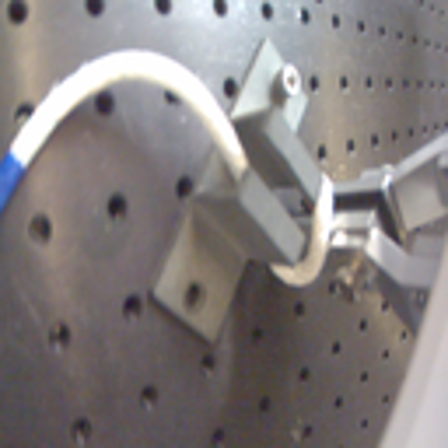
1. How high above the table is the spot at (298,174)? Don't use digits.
Three centimetres
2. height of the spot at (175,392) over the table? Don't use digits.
Zero centimetres
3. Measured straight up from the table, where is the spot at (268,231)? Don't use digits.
Three centimetres
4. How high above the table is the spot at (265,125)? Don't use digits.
Three centimetres
